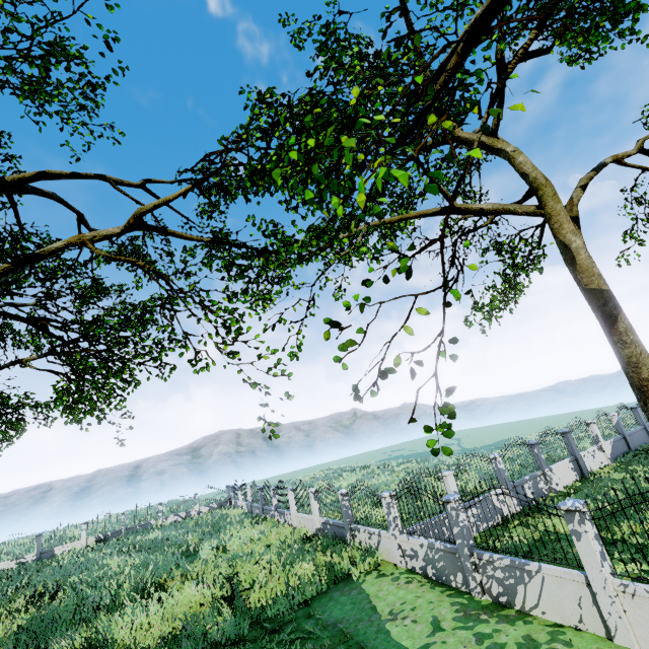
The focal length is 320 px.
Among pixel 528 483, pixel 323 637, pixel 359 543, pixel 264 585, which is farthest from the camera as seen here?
pixel 528 483

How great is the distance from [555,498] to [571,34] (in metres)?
20.1

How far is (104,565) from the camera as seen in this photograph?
19.7 meters

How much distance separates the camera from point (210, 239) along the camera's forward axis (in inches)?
399

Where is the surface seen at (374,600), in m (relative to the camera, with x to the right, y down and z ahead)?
(1.43, 7.88, 9.26)

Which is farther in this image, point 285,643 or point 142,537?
point 142,537

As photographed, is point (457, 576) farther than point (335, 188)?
Yes

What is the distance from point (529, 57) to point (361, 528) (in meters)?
22.4

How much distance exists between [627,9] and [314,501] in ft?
80.9

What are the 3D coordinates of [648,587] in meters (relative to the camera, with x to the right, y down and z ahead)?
(5.70, 4.63, 5.71)

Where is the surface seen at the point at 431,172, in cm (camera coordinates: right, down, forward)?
(90, -127, 273)

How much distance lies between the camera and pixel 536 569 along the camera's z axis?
7.29 meters

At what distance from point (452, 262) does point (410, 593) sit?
386 inches

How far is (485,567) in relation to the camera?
27.6ft

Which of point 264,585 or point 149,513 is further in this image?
point 149,513

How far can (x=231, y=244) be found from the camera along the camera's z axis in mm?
10289

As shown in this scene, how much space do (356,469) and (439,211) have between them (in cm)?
3280

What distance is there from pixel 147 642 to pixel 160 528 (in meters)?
21.5

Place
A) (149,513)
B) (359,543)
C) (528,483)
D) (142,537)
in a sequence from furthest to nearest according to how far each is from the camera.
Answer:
(149,513), (142,537), (528,483), (359,543)

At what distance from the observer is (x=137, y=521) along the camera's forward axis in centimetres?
3331

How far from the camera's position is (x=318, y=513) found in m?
16.6

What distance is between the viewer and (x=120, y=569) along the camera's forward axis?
1772 centimetres

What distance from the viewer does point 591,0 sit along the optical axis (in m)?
15.1
